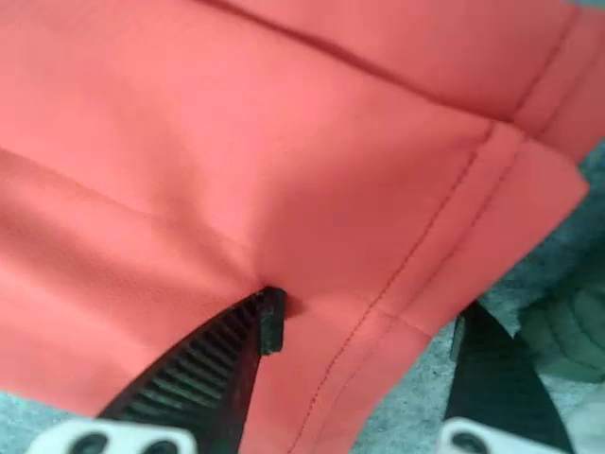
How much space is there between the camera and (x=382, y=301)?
108 mm

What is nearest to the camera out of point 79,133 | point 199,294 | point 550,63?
point 550,63

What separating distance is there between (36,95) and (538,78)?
0.102 meters

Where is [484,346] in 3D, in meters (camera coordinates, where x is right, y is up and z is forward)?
(0.039, -0.027, 0.096)

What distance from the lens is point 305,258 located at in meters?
0.108

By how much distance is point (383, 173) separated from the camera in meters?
0.092

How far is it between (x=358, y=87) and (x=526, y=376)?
0.067 meters

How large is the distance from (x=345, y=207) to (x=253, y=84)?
0.034 m

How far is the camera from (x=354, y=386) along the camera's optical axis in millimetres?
122

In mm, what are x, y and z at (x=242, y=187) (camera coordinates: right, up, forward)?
(-16, 9, 100)

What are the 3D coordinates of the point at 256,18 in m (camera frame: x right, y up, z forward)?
(-0.010, 0.040, 0.081)

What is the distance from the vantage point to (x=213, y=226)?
10.8 cm

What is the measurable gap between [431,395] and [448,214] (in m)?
0.070

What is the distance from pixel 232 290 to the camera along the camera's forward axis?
116 mm

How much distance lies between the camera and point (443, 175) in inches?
3.49

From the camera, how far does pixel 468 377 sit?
8.9 cm

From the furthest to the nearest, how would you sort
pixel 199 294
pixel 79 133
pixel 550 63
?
1. pixel 199 294
2. pixel 79 133
3. pixel 550 63

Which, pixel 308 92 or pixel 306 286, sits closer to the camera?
pixel 308 92

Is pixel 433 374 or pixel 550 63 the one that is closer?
pixel 550 63

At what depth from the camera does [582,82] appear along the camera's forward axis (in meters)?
0.077

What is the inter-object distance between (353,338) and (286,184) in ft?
0.152

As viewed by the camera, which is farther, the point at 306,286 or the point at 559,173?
the point at 306,286

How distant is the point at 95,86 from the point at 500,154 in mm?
85
